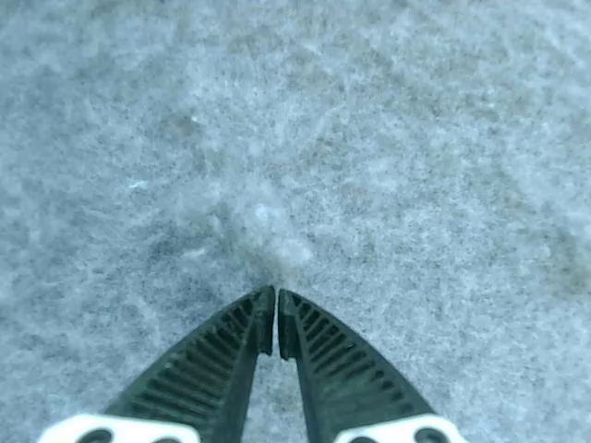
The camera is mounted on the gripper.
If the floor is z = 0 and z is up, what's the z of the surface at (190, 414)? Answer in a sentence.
It's 53 mm up.
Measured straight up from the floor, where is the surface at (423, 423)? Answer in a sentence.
Its height is 57 mm.
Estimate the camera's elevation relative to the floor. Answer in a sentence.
It's 136 mm up.
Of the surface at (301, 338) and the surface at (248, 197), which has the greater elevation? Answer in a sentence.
The surface at (301, 338) is higher.
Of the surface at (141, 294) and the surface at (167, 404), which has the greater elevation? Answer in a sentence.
The surface at (167, 404) is higher.
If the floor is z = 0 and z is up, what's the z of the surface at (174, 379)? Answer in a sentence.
Its height is 44 mm.
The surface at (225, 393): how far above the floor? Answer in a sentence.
Its height is 48 mm.
